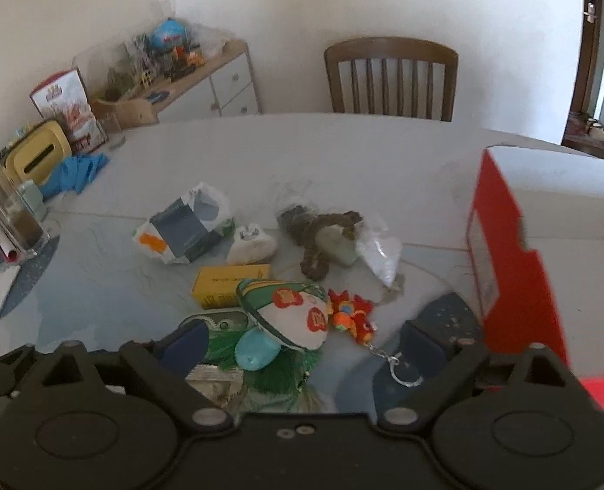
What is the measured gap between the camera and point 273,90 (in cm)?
121.1

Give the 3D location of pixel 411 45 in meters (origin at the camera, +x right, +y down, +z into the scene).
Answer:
(0.357, -0.660, 0.878)

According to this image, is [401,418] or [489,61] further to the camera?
[489,61]

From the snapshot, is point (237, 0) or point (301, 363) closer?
point (301, 363)

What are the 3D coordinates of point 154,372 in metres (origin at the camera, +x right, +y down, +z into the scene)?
(-0.037, 0.032, 0.070)

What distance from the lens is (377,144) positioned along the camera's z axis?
0.462 m

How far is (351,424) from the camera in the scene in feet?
0.180

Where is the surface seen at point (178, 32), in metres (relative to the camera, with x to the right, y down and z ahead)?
(-0.473, -0.808, 0.971)

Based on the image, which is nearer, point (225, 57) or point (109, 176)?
point (109, 176)

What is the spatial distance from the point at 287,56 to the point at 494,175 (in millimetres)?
1114

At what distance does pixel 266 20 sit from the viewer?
0.993 metres

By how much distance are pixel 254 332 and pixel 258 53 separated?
3.911ft

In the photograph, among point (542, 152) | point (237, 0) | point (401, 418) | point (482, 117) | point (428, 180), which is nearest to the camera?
point (401, 418)

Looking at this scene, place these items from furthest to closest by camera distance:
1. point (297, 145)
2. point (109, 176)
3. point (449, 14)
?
1. point (449, 14)
2. point (109, 176)
3. point (297, 145)

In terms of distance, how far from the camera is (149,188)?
48.3cm

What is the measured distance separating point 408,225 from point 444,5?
97.3cm

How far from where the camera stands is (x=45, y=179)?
1.847ft

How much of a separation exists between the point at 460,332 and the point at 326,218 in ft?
0.519

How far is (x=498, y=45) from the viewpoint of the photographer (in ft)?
2.689

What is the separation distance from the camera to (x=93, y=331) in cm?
30.1

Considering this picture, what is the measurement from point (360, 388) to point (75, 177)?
65.0cm

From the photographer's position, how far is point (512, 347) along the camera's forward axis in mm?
178

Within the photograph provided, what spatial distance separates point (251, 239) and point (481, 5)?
1114mm
